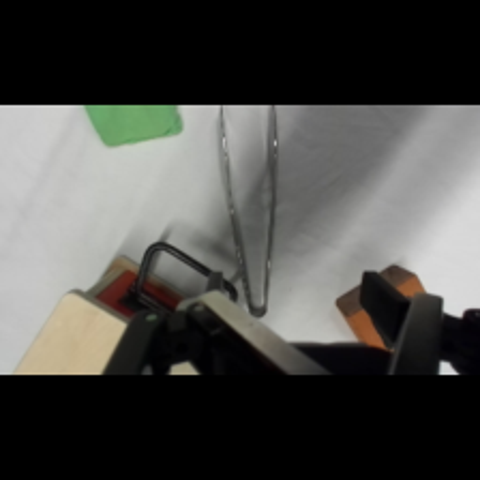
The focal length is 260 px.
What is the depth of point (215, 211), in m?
0.30
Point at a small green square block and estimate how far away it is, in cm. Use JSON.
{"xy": [133, 123], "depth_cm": 26.6}
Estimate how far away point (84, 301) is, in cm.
20.3
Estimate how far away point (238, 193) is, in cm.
30.1
